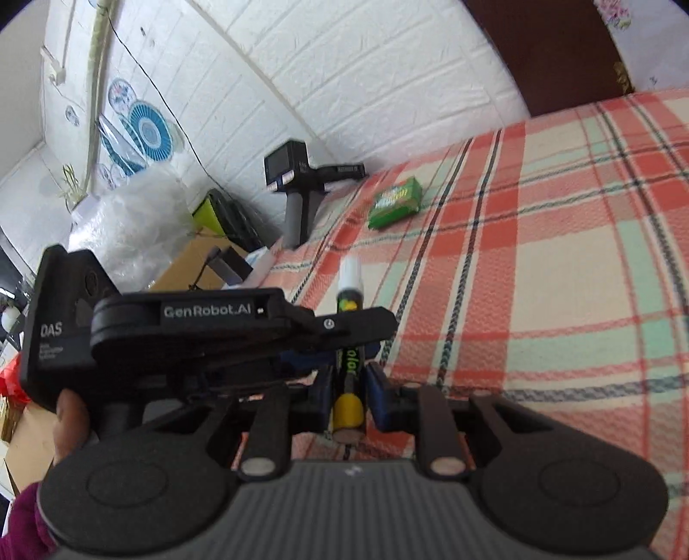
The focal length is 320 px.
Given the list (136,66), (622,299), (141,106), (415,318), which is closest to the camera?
(622,299)

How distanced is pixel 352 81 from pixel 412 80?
0.334 ft

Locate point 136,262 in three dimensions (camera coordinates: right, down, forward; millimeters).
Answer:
(-481, -82, 593)

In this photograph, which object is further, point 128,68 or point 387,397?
point 128,68

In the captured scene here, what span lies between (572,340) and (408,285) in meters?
0.146

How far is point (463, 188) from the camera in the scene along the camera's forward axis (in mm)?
314

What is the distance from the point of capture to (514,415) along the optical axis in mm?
76

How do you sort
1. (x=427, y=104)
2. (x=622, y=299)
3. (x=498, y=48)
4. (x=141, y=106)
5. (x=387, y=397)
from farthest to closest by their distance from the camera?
(x=141, y=106) > (x=427, y=104) > (x=498, y=48) > (x=622, y=299) > (x=387, y=397)

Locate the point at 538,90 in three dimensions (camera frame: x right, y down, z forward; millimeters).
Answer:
(249, -281, 310)

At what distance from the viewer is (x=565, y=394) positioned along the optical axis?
0.124 metres

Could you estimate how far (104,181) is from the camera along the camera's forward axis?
1027 mm

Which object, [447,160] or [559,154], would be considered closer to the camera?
[559,154]

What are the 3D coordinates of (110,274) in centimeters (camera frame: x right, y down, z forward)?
(-54.2, -5.5, 56.6)

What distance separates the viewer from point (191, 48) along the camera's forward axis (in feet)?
1.481

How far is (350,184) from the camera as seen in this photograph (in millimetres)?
571

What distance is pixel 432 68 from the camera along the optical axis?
1.213 ft

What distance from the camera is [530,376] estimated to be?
0.472ft

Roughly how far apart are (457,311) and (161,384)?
183mm

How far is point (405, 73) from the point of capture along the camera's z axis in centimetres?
39.3

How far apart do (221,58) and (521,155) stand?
571 mm

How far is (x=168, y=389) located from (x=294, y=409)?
0.078m
